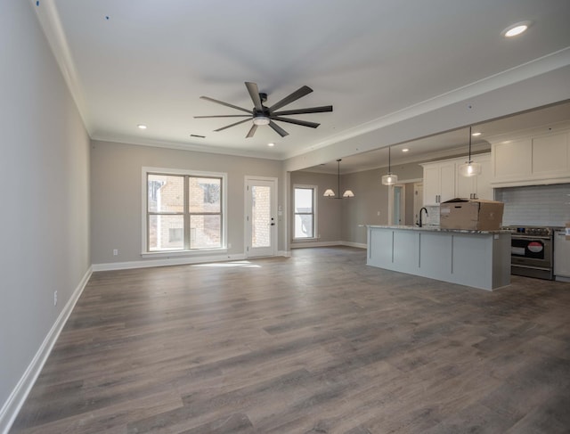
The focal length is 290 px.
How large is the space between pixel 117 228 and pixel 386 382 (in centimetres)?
589

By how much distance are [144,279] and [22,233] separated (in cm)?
347

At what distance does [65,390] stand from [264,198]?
20.4 ft

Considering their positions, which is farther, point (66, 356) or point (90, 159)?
point (90, 159)

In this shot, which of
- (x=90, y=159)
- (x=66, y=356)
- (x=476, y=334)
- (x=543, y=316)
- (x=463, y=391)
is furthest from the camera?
(x=90, y=159)

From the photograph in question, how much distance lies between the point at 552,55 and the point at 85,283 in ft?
22.3

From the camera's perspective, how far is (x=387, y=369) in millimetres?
2234

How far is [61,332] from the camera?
113 inches

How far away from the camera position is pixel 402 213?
9586 mm

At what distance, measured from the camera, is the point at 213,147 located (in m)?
6.96

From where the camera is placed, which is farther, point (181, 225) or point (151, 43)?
point (181, 225)

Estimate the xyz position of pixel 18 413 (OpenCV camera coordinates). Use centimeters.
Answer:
(-159, 116, 173)

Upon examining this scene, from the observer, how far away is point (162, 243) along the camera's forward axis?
661cm

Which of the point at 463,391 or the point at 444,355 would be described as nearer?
the point at 463,391

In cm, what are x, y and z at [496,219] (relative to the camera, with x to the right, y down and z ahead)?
(342, 4, 470)

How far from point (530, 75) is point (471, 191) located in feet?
12.6

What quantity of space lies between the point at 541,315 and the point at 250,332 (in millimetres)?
3428

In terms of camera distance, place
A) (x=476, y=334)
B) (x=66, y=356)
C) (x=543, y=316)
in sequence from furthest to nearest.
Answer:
(x=543, y=316)
(x=476, y=334)
(x=66, y=356)

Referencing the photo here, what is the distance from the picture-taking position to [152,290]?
443 centimetres

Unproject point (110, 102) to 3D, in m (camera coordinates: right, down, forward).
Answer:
(-2.53, -1.67, 4.23)

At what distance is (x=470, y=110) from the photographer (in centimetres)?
367

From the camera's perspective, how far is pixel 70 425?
1.63 m

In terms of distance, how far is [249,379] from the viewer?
83.0 inches
